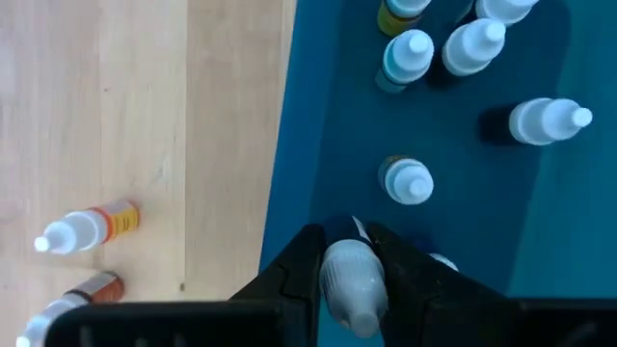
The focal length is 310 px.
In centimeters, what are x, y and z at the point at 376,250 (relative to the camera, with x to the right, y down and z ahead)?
(1.8, 2.0, 8.5)

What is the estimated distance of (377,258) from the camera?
8.2cm

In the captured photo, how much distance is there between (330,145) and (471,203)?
74mm

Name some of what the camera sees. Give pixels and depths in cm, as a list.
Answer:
- small bottle (352, 287): 7.3 cm
- tray (328, 125): 15.0 cm

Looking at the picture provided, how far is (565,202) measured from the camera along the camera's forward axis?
0.148 metres

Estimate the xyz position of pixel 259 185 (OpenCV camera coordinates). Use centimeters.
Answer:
(-2.6, 0.5, 16.1)

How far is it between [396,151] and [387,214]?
31mm

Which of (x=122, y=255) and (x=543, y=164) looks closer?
(x=543, y=164)

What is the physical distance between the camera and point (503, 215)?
0.493 ft

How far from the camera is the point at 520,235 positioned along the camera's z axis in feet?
0.497

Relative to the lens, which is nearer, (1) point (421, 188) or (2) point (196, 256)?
(1) point (421, 188)

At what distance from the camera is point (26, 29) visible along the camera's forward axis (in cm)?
16.2

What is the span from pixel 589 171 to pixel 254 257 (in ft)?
0.557

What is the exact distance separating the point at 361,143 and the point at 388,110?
0.066ft

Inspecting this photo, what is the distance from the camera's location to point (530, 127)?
11.1 cm

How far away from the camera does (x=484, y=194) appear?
0.149 m

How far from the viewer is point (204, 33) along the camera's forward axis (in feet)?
0.509
